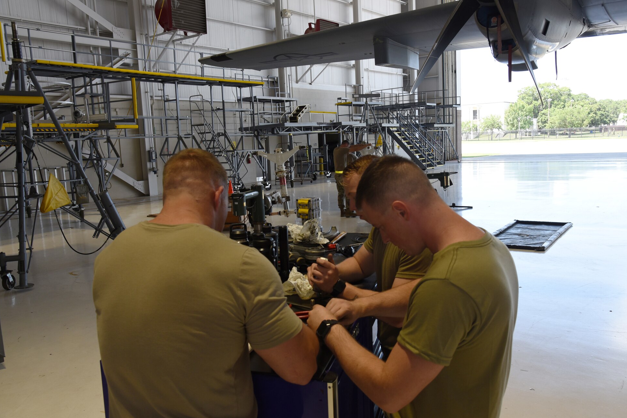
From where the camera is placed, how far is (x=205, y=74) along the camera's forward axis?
48.3 feet

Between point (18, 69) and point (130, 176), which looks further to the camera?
point (130, 176)

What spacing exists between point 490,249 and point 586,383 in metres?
1.98

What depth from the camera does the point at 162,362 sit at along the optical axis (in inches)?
48.5

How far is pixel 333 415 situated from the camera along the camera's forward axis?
1.43m

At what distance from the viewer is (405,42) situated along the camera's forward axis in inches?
258

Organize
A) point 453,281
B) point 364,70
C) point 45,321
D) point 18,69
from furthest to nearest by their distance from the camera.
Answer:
point 364,70 → point 18,69 → point 45,321 → point 453,281

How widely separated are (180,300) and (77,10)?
13404mm

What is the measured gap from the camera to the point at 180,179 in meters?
1.48

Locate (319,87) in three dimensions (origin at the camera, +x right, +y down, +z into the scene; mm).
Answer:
(279, -5260, 18741)

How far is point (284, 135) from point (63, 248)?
11.5 meters

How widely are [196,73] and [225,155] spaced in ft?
11.4

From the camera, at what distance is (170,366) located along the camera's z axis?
123 cm

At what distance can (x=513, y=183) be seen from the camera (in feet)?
39.1

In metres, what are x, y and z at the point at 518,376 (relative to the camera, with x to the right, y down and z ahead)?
(1.30, 1.07, 2.76)

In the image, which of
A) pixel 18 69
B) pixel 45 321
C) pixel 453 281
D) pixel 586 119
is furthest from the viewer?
pixel 586 119

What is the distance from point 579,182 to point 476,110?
21.6m

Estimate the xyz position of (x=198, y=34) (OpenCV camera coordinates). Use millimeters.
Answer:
(-3400, -5182, 12889)

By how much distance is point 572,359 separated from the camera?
2904 mm

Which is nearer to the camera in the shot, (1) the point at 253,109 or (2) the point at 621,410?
(2) the point at 621,410

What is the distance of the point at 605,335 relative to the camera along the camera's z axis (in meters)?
3.20

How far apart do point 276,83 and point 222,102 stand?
411cm

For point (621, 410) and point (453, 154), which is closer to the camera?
point (621, 410)
